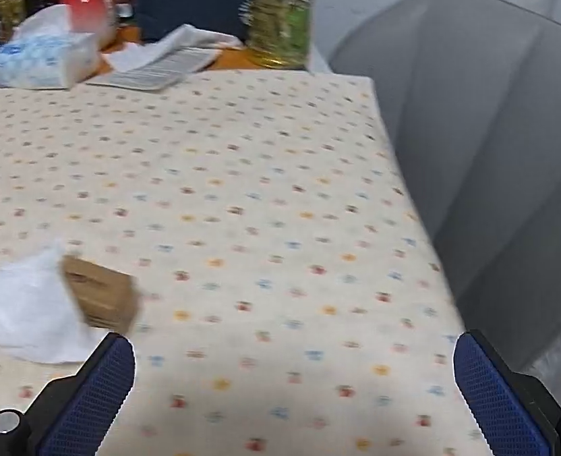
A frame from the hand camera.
Give the depth of the table at 264,219 relative to the camera. Give it in mm.
Answer:
about 308 millimetres
What's the distance from my viewpoint to the small brown box at 98,299 (mm)?
Answer:
about 206 millimetres
Which of the surface at 528,2 and the crumpled white tissue at 30,312 is at the greater distance from the camera?
Answer:
the surface at 528,2
How far off is the surface at 102,44 from whoever took this picture (mm)?
Answer:
about 544 millimetres
What is the distance between the camera and the surface at 222,197 (mm)?
Answer:
about 323 millimetres
Please give distance of the surface at 102,44 from the surface at 346,205. Give it in mm.
Answer:
about 467 millimetres
Let me know the depth of the surface at 369,192. Give it in mm.
Answer:
about 344 millimetres
